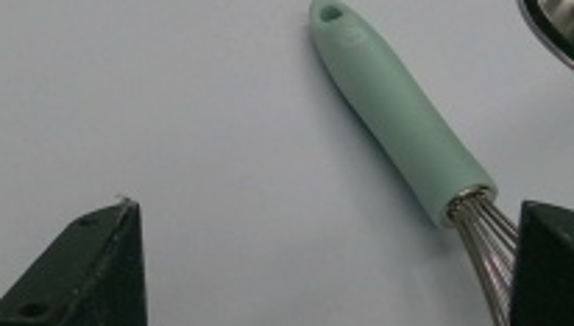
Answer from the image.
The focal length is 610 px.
**Of the point at column 82, row 163 and the point at column 433, row 93, which one is farther from the camera? Answer in a sentence.**
The point at column 433, row 93 is the farther one.

**Looking at this photo, is the point at column 90, row 288 farther from the camera than the point at column 352, row 143? (Y/N)**
N

**Is distance camera to the point at column 132, row 104 smaller than 10 centimetres? (Y/N)**
N

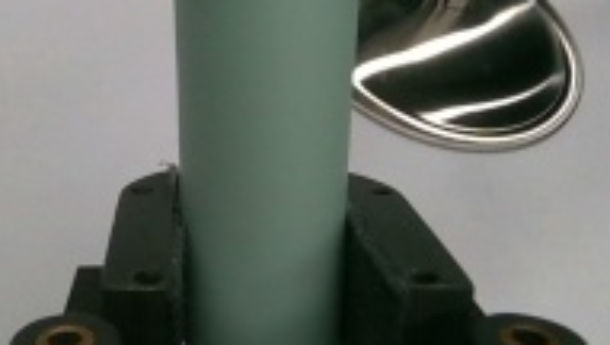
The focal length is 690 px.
**Of the point at column 49, row 174 and the point at column 426, row 330, which one is farther from the camera? Answer in a sentence.**
The point at column 49, row 174 is the farther one.

**Looking at this photo, is the point at column 269, row 202 farther from the camera than the point at column 378, row 20? (Y/N)**
N

**Is distance camera to the point at column 87, row 14 smaller than 68 centimetres? (Y/N)**
Y

